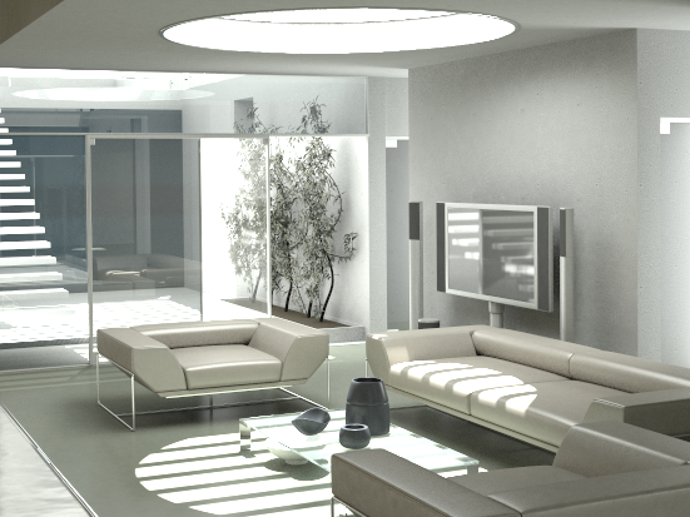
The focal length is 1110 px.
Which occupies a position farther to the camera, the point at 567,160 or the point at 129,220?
the point at 129,220

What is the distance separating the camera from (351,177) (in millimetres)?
11602

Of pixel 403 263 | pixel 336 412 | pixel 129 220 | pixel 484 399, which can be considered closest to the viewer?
pixel 484 399

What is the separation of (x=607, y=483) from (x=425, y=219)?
619 cm

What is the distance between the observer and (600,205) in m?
8.05

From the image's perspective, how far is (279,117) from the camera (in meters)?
10.8

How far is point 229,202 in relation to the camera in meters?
10.6

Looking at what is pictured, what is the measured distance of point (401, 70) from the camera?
10593 mm

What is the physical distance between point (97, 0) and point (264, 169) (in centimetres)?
479

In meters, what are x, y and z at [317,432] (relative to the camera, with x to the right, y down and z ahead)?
(-0.16, 1.01, 6.53)

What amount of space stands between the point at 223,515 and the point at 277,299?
788 centimetres

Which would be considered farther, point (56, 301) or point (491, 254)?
point (56, 301)

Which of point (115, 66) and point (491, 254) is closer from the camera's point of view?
point (491, 254)

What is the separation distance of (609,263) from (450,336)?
1.24 m

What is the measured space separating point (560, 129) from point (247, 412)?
10.3 feet

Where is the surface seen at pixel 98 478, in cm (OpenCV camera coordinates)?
(-141, 126, 637)

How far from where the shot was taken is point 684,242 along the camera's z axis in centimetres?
813

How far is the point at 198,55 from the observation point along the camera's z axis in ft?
29.3

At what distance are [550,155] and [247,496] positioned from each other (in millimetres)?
3868

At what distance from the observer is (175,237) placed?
10.4 m

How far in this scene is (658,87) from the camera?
7.72 m

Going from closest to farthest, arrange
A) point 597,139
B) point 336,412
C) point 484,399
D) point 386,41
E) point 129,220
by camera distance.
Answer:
point 484,399 → point 336,412 → point 597,139 → point 386,41 → point 129,220

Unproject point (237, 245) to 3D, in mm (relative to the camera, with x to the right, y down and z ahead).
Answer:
(-1036, -121, 10637)
